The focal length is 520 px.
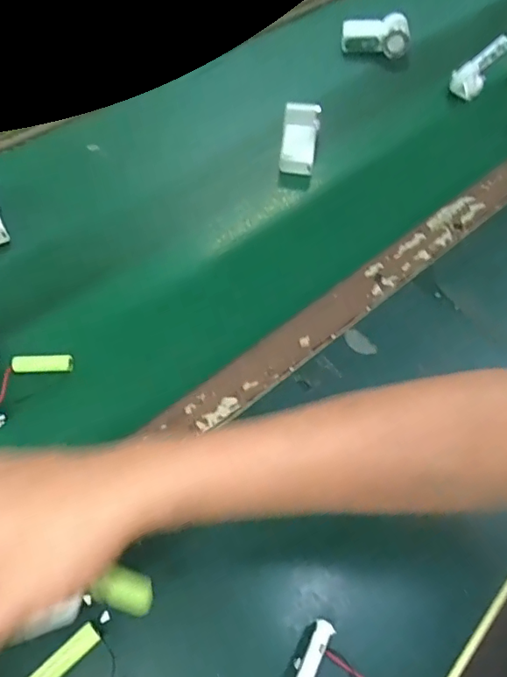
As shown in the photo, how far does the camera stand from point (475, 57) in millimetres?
739

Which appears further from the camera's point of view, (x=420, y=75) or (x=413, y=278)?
(x=420, y=75)

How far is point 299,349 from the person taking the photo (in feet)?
1.624

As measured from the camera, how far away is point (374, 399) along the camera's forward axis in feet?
0.898

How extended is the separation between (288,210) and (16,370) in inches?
13.54

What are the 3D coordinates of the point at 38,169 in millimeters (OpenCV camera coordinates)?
(-254, -199, 628)

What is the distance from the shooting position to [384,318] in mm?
524

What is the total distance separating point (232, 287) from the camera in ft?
1.948

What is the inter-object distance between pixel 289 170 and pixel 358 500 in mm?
466

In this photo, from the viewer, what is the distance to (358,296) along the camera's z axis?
0.530 metres

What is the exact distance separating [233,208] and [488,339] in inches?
12.41

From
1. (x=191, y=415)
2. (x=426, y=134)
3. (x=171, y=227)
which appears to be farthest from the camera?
(x=426, y=134)

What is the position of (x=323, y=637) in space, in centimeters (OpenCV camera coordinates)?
(4.8, 20.3, 35.2)

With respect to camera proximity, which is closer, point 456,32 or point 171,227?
point 171,227

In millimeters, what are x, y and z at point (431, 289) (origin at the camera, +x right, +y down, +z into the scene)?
(187, -52, 546)

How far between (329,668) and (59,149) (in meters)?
0.619

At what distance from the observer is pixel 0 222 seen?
55.6cm

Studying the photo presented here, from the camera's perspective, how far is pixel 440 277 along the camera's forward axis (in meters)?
0.553

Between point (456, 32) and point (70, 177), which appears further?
point (456, 32)

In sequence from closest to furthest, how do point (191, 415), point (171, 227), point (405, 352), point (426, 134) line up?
1. point (191, 415)
2. point (405, 352)
3. point (171, 227)
4. point (426, 134)

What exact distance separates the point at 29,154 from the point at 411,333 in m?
0.498

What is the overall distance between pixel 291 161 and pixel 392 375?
0.290m

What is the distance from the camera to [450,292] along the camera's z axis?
1.783 feet
